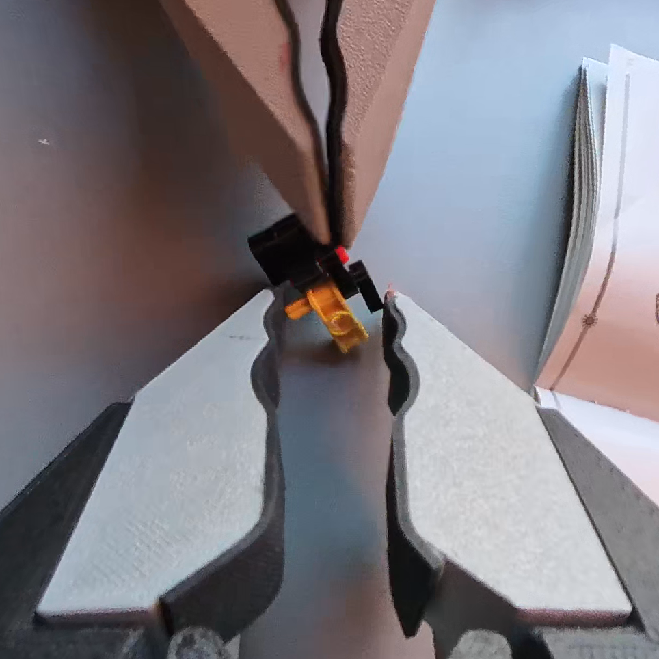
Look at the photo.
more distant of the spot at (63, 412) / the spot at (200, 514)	the spot at (63, 412)
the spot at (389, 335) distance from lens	125 mm
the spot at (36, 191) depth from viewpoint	154 mm
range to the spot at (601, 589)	64 mm
